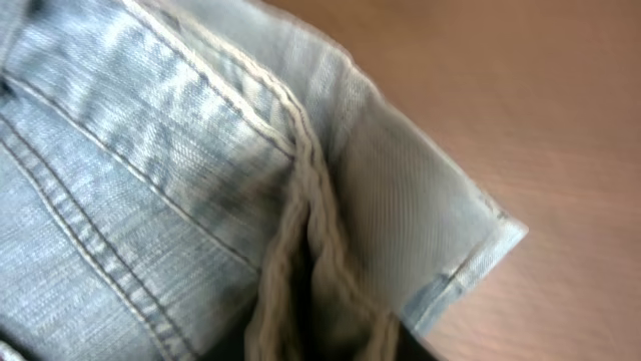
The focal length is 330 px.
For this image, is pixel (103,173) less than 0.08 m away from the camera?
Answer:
No
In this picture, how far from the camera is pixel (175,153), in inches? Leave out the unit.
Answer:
6.6
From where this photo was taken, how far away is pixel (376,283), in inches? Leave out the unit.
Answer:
5.8
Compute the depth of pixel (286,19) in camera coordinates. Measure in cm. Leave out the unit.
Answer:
17.6
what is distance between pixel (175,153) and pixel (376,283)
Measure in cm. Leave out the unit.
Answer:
11.8
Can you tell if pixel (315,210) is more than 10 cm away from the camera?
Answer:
Yes
